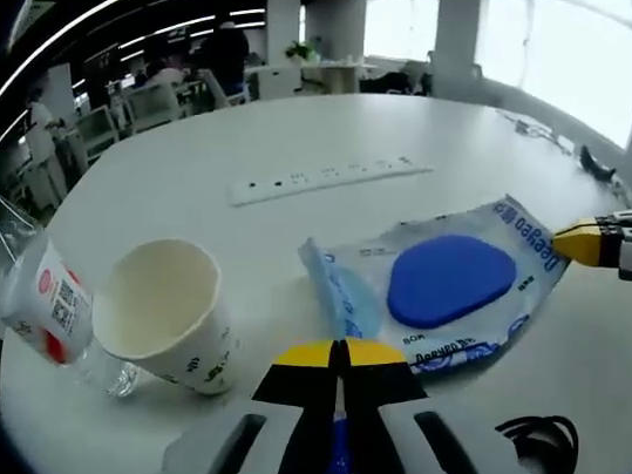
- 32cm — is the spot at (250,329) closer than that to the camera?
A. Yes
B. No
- A
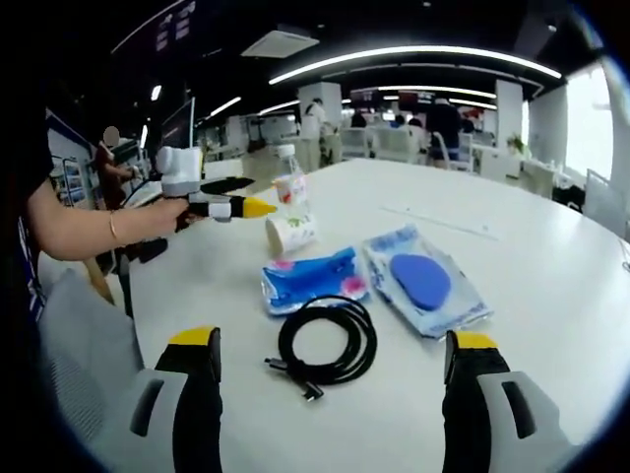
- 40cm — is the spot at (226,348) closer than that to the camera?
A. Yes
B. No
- A
